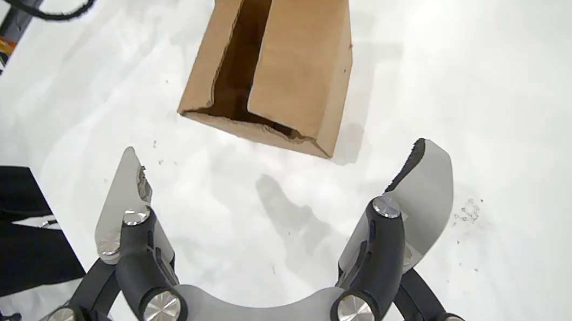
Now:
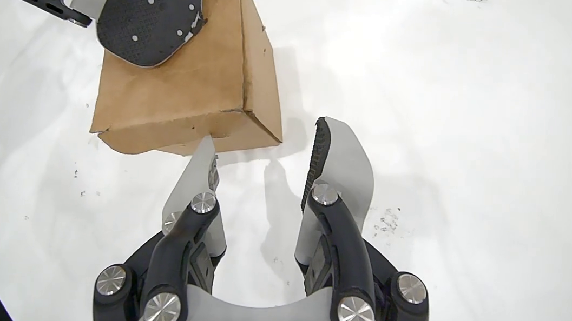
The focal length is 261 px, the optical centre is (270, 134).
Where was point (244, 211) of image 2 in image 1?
[318, 190]
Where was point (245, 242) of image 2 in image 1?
[318, 220]
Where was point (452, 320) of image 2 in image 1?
[525, 314]
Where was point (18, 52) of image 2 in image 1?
[100, 29]
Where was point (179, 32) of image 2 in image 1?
moved
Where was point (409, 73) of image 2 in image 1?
[499, 65]
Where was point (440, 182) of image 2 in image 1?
[525, 178]
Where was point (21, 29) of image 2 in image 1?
[102, 7]
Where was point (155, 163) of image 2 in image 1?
[231, 139]
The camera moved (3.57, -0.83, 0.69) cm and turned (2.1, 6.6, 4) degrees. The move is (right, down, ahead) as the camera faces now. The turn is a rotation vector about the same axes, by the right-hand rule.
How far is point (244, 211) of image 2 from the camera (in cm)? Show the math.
In image 1: (318, 190)
Lens distortion: small
With the camera's turn undone = (318, 190) rotated by (-2.1, -6.6, -4) degrees = (292, 197)
Shift in x = 292 - 244 = 48 px
Pixels from centre = 292 - 270 = 22 px
Depth = (focal length · move right - pixels from centre · move ahead) / shift = (261 · 3.57 - 22 · 0.69) / 48 = (931.77 - 15.18) / 48 = 916.59 / 48 = 19.1 cm
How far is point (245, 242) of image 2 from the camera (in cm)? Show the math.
In image 1: (318, 220)
Lens distortion: small
With the camera's turn undone = (318, 220) rotated by (-2.1, -6.6, -4) degrees = (294, 227)
Shift in x = 294 - 245 = 49 px
Pixels from centre = 294 - 270 = 24 px
Depth = (focal length · move right - pixels from centre · move ahead) / shift = (261 · 3.57 - 24 · 0.69) / 49 = (931.77 - 16.56) / 49 = 915.21 / 49 = 18.7 cm
